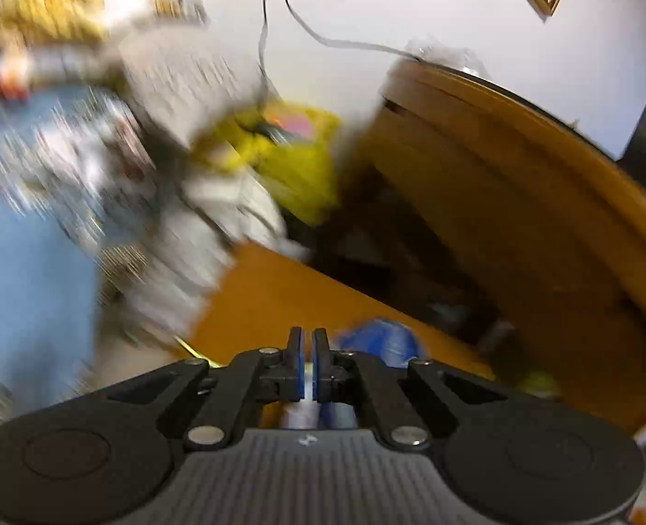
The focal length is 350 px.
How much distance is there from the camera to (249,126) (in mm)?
749

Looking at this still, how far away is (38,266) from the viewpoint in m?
0.145

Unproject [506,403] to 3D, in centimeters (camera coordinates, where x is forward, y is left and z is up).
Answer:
(6.7, -4.2, -3.2)

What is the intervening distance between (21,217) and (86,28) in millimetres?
272

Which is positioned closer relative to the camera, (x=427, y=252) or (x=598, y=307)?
(x=598, y=307)

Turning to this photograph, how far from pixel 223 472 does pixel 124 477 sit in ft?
0.057

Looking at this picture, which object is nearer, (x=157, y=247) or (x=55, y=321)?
(x=55, y=321)

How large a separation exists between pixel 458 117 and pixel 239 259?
0.322m

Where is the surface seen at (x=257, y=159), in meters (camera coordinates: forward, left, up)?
(0.649, 0.128, 0.203)

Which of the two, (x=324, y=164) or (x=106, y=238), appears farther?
(x=324, y=164)

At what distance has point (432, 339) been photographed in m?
0.395

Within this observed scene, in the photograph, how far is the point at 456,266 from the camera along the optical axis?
2.823 feet

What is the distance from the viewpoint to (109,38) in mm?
271

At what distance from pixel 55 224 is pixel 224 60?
35.7 cm

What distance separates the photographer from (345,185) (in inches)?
35.02

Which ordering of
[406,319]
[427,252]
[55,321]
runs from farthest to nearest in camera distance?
[427,252]
[406,319]
[55,321]

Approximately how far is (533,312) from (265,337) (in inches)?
13.04

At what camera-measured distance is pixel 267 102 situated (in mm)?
616

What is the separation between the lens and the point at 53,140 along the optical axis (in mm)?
193

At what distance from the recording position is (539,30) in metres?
0.877

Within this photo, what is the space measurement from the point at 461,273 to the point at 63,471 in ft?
2.991

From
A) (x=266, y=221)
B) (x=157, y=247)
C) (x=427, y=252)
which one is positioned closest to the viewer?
(x=157, y=247)

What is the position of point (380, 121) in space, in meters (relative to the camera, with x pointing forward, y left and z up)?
(0.766, -0.138, 0.334)
